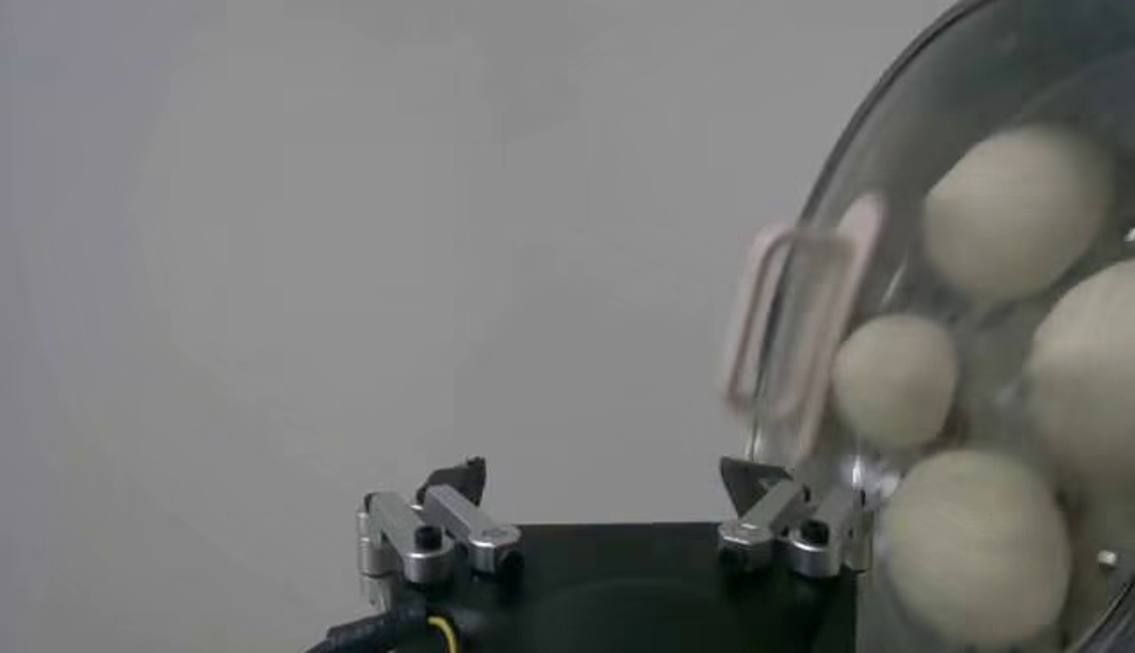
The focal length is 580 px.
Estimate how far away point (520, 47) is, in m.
0.55
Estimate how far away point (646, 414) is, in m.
0.58
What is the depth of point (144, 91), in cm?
56.7
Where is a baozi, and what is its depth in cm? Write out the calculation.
Location: (1018, 204)
Edge pixels: (961, 157), (1071, 263)
Span in pixels = √((1071 − 961)² + (263 − 157)²) = 153 px
Physical span ≈ 6.4 cm
Depth = focal length × physical span / span in pixels = 580 × 6.4 / 153 = 24.3 cm
